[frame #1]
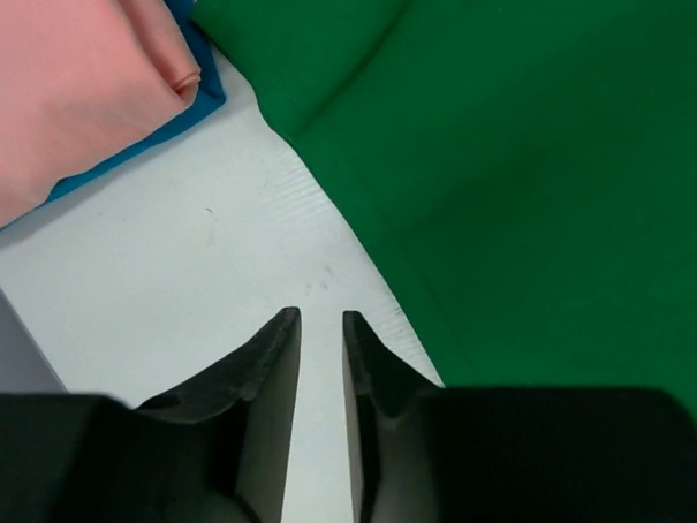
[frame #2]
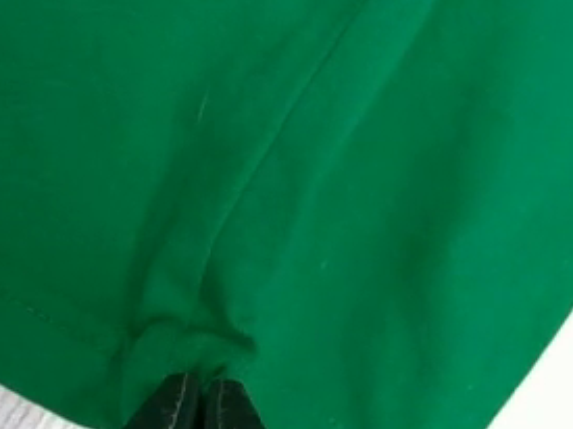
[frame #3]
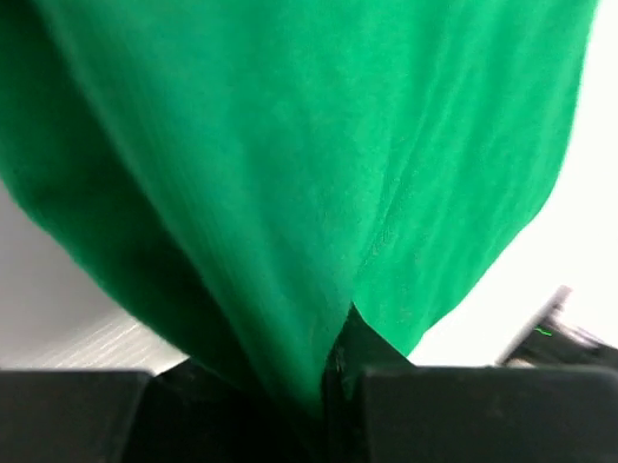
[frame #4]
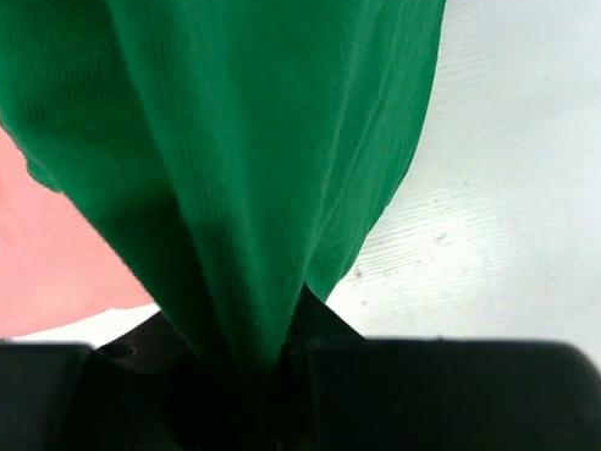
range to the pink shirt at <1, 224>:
0.30 metres
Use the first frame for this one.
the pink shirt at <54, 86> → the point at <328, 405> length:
0.23 metres
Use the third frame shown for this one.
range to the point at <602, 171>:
0.47 metres
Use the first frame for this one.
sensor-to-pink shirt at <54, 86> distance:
0.19 metres
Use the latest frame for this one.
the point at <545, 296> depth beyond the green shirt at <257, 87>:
0.24 metres
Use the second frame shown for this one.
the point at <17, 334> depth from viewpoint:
0.17 metres
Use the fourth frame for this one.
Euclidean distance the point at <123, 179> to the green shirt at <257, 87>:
0.03 metres
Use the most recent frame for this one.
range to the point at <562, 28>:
0.27 metres
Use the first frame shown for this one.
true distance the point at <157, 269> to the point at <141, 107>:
0.12 metres
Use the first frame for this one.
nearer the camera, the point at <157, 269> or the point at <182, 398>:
the point at <182, 398>
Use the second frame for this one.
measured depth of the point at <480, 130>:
0.20 metres
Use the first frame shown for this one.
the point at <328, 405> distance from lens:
0.29 metres
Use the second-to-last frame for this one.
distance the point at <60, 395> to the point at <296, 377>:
0.05 metres
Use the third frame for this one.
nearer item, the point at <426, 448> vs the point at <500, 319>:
the point at <426, 448>
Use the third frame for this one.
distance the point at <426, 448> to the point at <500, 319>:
0.50 metres
